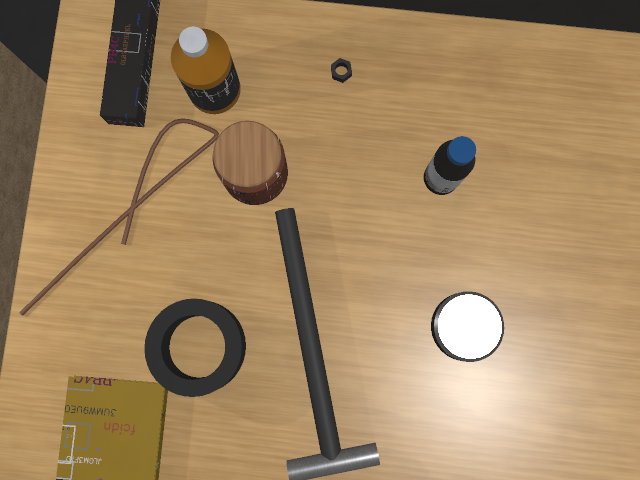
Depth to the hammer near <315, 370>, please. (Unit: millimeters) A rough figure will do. 877 mm
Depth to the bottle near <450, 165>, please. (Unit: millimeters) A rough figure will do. 813 mm
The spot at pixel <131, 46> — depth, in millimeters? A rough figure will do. 916 mm
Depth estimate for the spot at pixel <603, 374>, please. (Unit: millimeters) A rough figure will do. 900 mm
